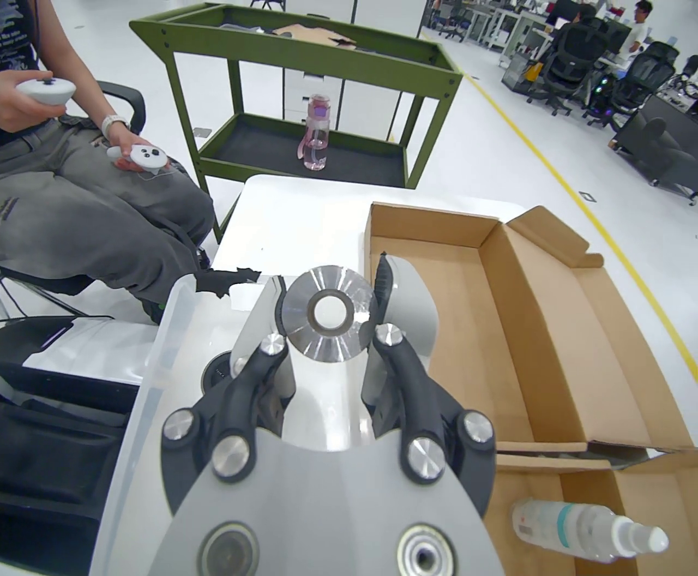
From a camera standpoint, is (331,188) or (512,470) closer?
(512,470)

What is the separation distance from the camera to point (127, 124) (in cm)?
57.9

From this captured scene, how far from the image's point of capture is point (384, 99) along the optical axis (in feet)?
5.379

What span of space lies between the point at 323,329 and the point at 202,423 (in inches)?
2.08

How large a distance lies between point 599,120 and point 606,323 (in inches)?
174.52

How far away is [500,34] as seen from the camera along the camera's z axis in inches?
163.85

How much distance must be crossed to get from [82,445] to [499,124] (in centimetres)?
337.0

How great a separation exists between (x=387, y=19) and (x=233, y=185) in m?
1.217

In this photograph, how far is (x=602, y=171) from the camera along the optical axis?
2.182 metres

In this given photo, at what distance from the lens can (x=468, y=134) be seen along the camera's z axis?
2169 millimetres

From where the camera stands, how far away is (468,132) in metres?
2.181

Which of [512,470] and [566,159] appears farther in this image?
[566,159]

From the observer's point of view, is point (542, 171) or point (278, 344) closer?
point (278, 344)

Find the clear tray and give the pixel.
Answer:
(157, 349)

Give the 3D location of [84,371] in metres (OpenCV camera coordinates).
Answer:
(-0.506, 0.185, 0.492)

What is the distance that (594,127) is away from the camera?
116.80 inches

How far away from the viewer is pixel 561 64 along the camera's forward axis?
2620 millimetres

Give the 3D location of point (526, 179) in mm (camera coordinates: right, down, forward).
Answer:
(1369, -722, 1829)
